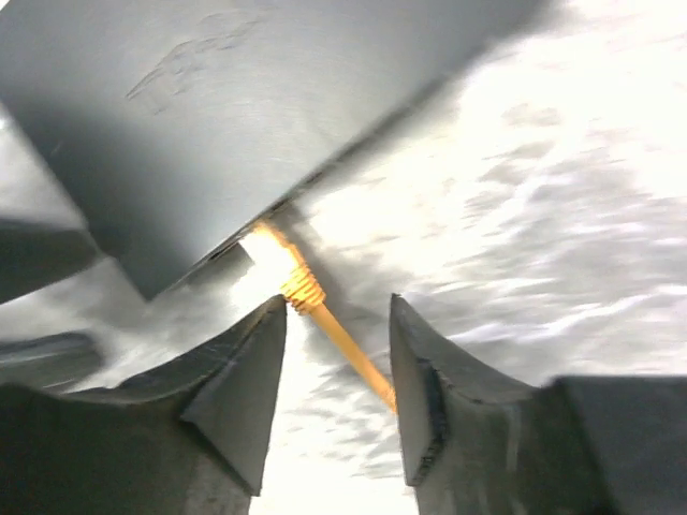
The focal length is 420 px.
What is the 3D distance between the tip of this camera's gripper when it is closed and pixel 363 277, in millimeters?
15

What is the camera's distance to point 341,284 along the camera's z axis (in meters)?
0.157

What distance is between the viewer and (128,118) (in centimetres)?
13.6

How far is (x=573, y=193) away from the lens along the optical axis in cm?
13.8

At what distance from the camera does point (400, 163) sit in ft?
0.476

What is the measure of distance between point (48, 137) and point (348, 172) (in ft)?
0.332

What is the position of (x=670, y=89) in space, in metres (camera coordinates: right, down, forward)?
(0.098, -0.051, 0.128)

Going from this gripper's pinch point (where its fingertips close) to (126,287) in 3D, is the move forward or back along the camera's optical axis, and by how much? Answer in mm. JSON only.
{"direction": "forward", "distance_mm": 23}

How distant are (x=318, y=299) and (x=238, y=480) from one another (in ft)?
0.217

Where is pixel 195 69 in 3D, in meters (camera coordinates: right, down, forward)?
(-0.050, -0.060, 0.135)

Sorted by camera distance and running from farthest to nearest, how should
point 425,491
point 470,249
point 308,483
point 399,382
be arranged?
1. point 308,483
2. point 470,249
3. point 399,382
4. point 425,491

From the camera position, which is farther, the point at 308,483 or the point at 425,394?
the point at 308,483

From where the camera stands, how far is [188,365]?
86 mm

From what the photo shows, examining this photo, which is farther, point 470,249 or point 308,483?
point 308,483

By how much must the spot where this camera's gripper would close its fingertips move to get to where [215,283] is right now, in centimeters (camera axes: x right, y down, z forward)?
(-4.8, -0.7, 1.6)

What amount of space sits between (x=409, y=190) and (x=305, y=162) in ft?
0.122

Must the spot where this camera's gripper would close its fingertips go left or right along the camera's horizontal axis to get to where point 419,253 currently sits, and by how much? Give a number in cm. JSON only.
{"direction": "right", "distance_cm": 2.9}

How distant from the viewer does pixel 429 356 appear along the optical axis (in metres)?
0.091

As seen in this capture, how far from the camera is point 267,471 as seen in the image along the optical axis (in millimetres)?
179

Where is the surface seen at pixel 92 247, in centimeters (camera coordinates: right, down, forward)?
(-8.3, -0.3, 13.5)

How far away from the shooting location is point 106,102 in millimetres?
136

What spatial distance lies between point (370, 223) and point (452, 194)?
0.030 meters

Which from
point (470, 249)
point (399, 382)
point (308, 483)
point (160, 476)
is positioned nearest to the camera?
point (160, 476)

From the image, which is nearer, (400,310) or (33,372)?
(33,372)

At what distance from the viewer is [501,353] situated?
0.153 metres

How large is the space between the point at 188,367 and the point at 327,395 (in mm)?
92

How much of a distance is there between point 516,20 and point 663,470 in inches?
5.41
